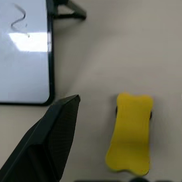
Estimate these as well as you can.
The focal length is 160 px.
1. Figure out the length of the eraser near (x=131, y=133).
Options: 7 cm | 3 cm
7 cm
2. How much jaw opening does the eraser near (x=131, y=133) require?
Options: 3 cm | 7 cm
3 cm
